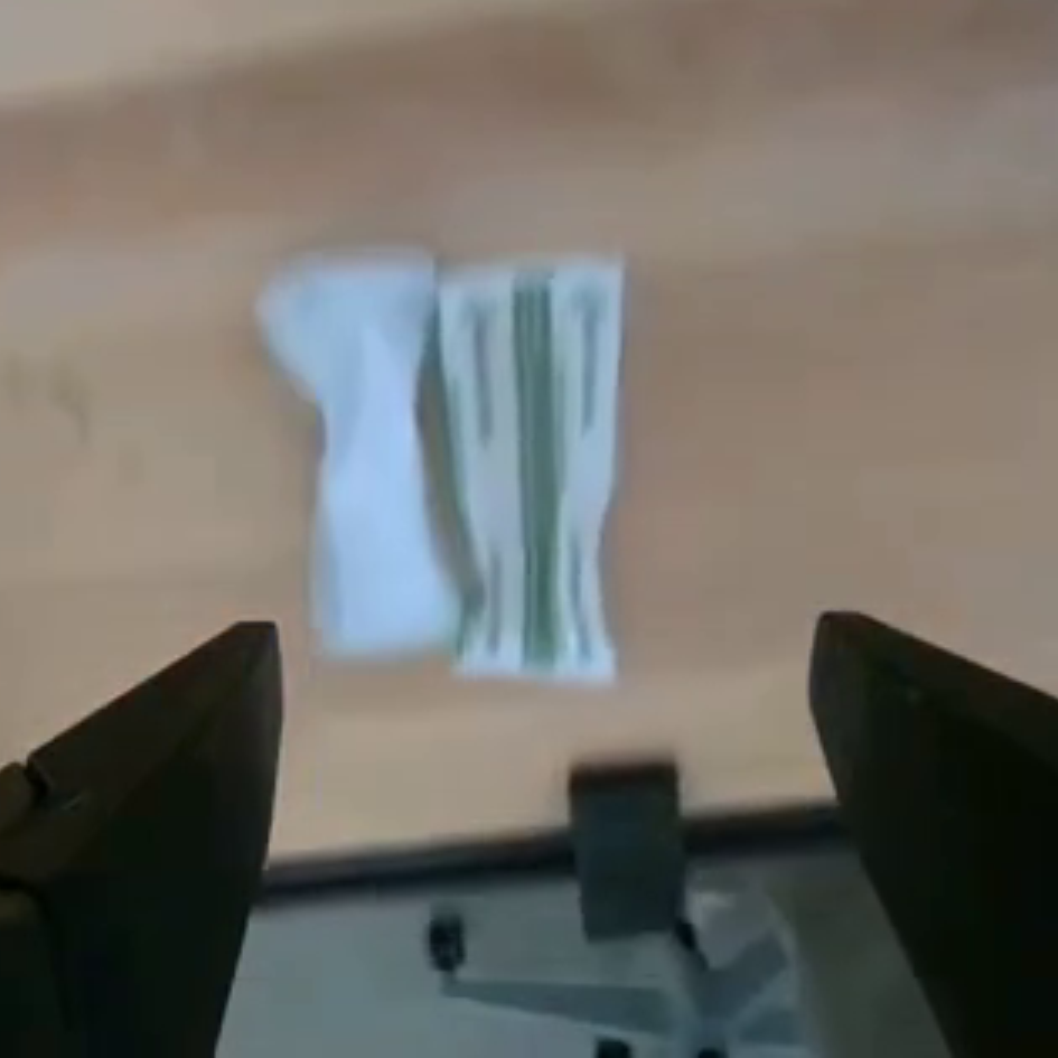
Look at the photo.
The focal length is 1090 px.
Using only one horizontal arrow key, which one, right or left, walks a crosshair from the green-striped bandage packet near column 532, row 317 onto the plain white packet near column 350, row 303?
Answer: left
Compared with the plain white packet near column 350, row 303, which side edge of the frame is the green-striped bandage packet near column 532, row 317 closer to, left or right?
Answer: right
